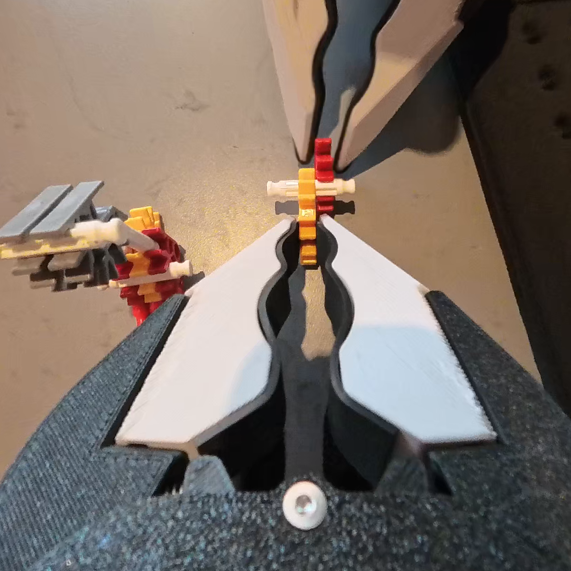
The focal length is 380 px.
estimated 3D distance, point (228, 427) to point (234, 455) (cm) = 0.8
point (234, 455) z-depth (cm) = 7.2
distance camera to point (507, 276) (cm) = 15.3
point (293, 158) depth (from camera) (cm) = 16.2
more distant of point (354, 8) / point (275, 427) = point (354, 8)
